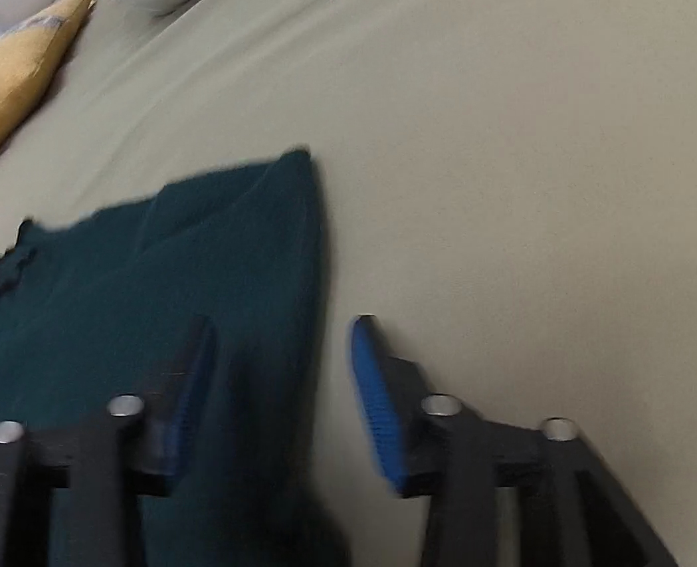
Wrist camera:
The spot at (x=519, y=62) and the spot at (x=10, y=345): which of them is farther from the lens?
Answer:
spot at (x=10, y=345)
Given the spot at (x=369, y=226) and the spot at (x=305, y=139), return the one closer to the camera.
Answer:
spot at (x=369, y=226)
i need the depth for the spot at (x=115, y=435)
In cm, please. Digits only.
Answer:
6.5
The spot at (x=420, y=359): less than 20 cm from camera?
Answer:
yep
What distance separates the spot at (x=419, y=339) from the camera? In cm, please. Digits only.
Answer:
12.1
